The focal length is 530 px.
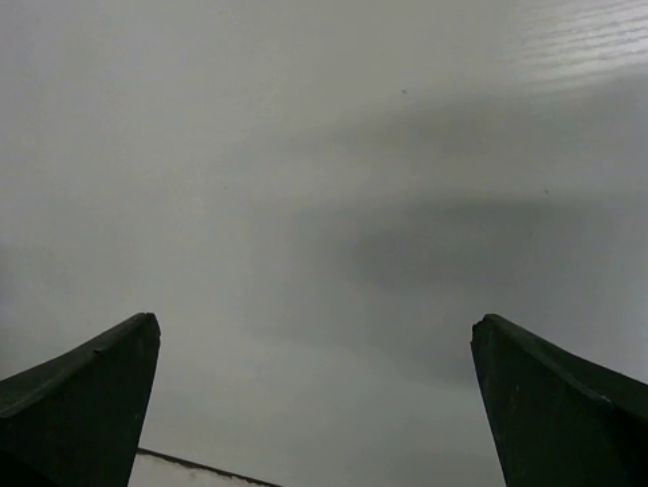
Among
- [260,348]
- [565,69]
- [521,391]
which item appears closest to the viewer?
[521,391]

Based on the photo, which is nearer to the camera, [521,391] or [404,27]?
[521,391]

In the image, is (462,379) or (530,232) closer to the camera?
(530,232)

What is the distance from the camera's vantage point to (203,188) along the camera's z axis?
1.018 ft

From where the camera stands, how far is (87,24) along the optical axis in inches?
12.70

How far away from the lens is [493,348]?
13.1cm

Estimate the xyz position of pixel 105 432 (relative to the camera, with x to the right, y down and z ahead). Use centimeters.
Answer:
(-4.6, 4.0, 11.1)

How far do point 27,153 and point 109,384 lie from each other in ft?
1.097

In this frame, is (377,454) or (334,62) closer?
(334,62)

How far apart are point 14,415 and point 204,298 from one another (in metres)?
0.257

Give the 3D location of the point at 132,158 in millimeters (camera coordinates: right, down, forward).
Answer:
(-121, -53, 333)

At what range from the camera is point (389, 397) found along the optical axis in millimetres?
285

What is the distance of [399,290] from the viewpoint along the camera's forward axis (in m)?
0.266

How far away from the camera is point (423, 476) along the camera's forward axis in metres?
0.288

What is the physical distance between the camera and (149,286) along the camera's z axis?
1.169ft

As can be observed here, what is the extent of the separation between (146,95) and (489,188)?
0.206m

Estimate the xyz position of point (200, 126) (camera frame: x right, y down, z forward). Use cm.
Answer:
(-7.0, -6.6, 30.0)

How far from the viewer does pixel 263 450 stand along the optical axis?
13.53 inches

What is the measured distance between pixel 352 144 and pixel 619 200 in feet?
0.391

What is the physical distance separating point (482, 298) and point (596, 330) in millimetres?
49

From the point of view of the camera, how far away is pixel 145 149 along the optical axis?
1.066 feet

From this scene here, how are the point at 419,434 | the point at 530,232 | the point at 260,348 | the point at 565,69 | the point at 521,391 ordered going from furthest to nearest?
the point at 260,348 → the point at 419,434 → the point at 530,232 → the point at 565,69 → the point at 521,391
